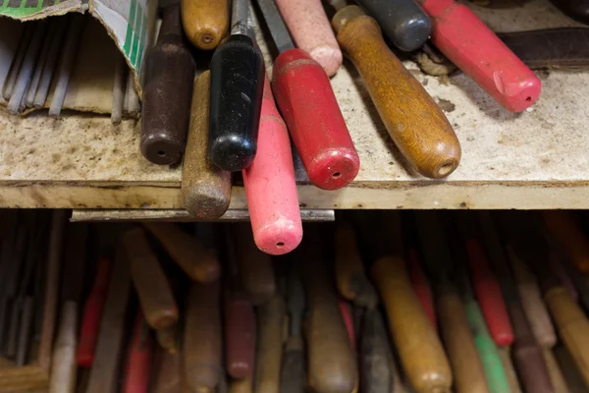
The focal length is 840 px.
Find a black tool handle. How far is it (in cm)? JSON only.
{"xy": [236, 102], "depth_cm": 45.8}
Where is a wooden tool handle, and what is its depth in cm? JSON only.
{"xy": [399, 96], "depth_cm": 51.2}
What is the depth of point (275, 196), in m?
0.458
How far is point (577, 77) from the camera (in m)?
0.588
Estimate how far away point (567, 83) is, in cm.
58.3
